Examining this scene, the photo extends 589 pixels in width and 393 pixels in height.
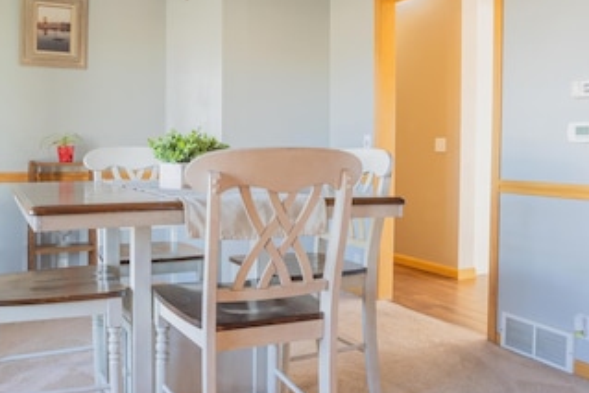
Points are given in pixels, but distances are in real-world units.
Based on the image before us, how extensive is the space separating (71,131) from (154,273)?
6.51 ft

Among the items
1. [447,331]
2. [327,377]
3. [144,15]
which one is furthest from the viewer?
[144,15]

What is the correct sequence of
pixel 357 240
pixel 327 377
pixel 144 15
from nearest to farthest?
pixel 327 377
pixel 357 240
pixel 144 15

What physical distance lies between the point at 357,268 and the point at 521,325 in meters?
1.23

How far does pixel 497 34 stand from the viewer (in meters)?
3.22

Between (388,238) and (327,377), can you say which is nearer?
(327,377)

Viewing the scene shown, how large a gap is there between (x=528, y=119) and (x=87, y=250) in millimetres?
2546

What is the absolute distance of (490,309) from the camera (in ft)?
10.9

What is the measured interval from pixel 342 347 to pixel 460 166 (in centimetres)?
291

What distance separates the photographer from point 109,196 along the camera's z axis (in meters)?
1.96

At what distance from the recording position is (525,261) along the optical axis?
10.3 feet

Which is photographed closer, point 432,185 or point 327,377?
point 327,377

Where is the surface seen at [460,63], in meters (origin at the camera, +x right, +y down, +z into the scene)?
(1.30, -1.06, 4.82)

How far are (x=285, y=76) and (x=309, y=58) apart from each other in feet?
0.86

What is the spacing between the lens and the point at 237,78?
4.16 m

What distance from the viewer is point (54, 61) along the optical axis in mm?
3879

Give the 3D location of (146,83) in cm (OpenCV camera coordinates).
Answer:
(-108, -82, 424)

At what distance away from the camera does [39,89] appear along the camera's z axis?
386cm

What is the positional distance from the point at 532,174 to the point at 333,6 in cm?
213

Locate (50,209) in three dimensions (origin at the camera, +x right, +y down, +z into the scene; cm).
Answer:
(-67, 3, 158)

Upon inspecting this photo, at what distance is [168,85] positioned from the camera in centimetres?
432

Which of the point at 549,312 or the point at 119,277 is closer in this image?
the point at 119,277

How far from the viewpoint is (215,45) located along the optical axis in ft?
13.6
